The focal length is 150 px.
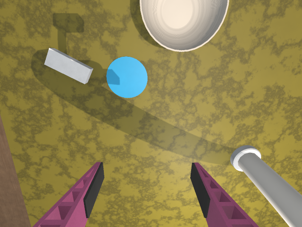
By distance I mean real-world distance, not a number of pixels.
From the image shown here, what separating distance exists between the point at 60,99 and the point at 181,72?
1.028 ft

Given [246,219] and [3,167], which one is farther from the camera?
[3,167]

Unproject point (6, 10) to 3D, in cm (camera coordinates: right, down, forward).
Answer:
(-29.4, -21.0, 30.8)

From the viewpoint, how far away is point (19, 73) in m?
0.355

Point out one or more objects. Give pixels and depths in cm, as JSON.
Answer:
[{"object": "bowl", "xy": [183, 22], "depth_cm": 33.5}, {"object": "block", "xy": [68, 65], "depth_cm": 33.5}, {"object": "coaster", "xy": [127, 77], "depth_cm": 37.1}]

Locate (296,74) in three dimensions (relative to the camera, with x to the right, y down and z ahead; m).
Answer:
(0.388, -0.103, 0.402)

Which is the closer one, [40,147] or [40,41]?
[40,41]

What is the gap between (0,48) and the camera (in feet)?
1.091

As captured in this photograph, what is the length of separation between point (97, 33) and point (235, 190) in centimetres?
66.3

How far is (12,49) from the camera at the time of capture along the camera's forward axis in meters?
0.335

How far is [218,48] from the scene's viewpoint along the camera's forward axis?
14.34 inches

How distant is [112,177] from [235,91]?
447mm

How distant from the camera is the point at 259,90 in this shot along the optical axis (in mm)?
412

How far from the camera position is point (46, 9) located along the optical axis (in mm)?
312

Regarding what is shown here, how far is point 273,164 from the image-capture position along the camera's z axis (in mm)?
517

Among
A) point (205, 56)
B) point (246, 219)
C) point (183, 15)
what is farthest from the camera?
point (205, 56)

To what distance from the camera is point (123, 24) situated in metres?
0.332

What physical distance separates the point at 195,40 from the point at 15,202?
238.3cm
